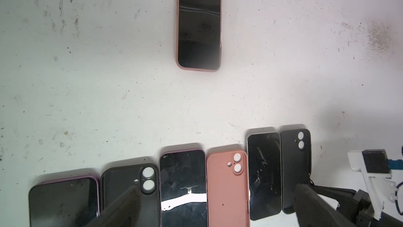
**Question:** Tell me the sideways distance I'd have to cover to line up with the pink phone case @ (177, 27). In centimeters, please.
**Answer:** left 6.2

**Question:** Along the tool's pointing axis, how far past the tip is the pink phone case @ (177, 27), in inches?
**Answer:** 8.5

